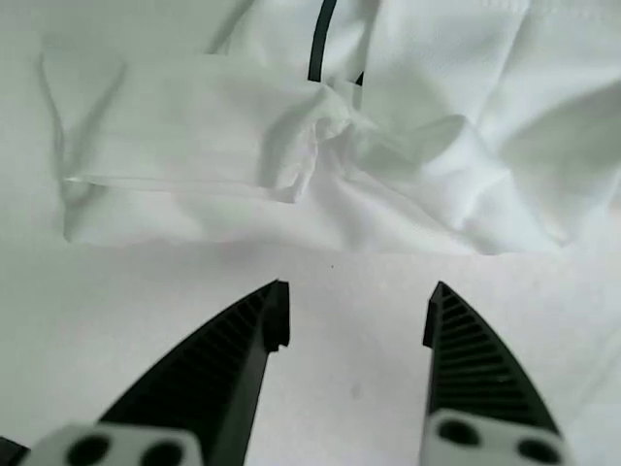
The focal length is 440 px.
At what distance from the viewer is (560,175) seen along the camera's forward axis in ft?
0.507

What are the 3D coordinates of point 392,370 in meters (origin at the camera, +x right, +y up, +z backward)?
(0.040, -0.067, -0.215)

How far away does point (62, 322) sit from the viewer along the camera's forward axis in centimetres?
22.3

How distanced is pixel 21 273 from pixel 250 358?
171 millimetres

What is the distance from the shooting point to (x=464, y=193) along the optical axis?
159 mm

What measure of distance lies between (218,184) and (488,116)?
0.104 meters

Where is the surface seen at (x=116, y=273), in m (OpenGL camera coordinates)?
(-0.093, -0.019, -0.211)

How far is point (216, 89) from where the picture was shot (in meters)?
0.164

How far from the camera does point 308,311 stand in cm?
20.9

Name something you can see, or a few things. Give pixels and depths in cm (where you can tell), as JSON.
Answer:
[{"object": "white shirt", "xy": [292, 165], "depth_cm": 16.4}, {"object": "black cable", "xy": [320, 44]}]

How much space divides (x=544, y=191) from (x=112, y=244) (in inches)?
7.18

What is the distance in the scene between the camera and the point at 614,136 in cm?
13.6

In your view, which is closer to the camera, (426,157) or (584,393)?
(426,157)

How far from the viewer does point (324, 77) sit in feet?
0.526

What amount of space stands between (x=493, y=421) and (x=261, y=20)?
0.144 m

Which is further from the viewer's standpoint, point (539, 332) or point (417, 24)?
point (539, 332)

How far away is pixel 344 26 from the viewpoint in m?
0.154
